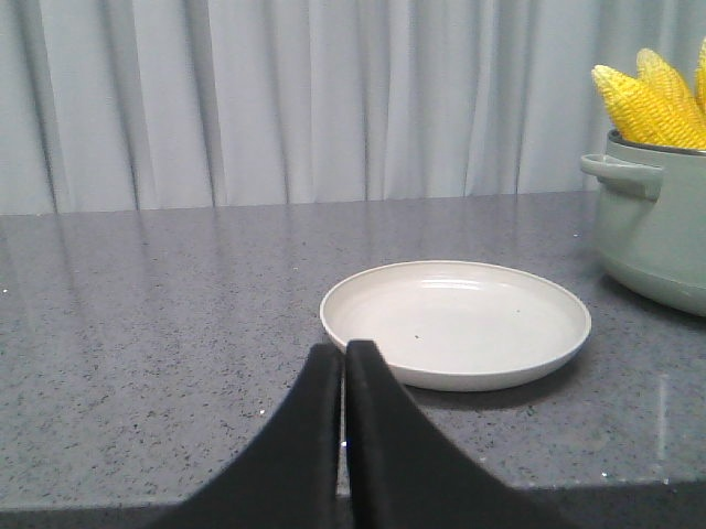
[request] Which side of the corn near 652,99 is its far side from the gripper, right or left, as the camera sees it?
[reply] right
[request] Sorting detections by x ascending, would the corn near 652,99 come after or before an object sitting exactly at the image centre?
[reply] after
